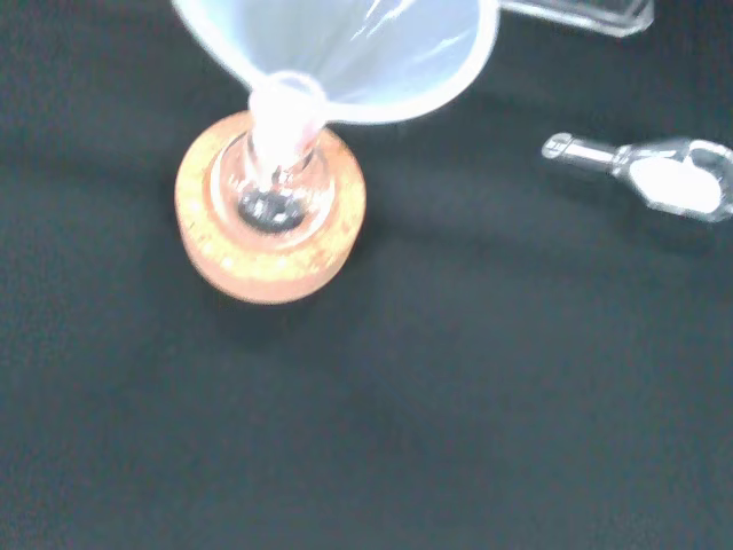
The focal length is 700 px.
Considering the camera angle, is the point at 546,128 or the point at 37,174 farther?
the point at 546,128

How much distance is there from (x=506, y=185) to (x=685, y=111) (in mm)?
121

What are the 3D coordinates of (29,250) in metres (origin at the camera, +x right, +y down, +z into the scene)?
(-0.144, -0.011, 0.298)

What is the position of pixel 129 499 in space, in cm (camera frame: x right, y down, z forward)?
(-9.3, 8.7, 27.4)

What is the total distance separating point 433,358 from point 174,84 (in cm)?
17.9

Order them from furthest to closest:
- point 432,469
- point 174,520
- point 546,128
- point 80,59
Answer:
point 546,128 > point 80,59 > point 432,469 > point 174,520

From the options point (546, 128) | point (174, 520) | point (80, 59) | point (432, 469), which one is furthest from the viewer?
point (546, 128)

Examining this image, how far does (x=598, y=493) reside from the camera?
12.18 inches

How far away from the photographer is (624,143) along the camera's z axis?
375 mm

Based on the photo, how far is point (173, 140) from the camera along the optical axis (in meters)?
0.327

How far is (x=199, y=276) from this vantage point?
1.012 feet

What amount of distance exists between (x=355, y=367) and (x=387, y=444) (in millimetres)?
36

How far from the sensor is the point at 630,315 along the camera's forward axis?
0.342 metres

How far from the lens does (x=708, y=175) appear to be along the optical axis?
14.64 inches

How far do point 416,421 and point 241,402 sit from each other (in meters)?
0.076

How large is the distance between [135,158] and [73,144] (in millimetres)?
27

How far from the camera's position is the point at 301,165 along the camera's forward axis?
0.274 metres

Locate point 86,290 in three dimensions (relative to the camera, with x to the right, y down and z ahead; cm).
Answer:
(-12.0, 0.6, 29.8)

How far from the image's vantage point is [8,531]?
0.263m

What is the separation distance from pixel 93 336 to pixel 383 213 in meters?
0.140

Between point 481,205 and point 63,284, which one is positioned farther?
point 481,205

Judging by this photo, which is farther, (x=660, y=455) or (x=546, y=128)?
(x=546, y=128)

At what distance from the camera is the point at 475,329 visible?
0.325 meters
